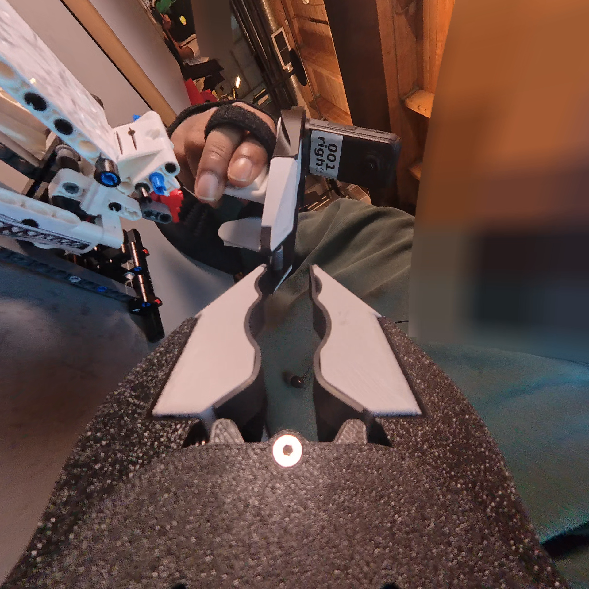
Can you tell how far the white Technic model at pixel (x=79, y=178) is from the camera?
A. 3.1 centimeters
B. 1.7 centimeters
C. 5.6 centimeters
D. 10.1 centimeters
D
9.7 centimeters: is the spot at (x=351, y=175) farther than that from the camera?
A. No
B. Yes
B
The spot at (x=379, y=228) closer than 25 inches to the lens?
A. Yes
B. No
A
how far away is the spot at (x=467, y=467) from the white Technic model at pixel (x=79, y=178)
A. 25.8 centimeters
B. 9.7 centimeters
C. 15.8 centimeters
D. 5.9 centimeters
C
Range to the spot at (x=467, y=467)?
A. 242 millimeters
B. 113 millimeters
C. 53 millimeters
C
